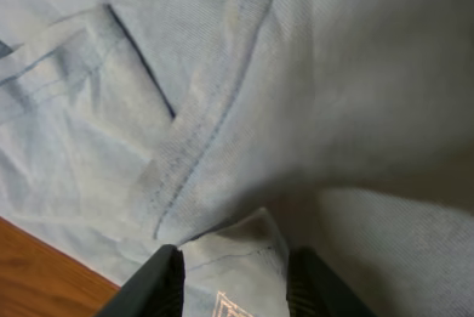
Relative to where the gripper currently aims, the fabric at pixel 244,81 lies 0.3 cm to the right and 2.9 cm up.
The forward offset of the fabric at pixel 244,81 from the gripper's fingertips along the gripper's axis is 5.4 cm.
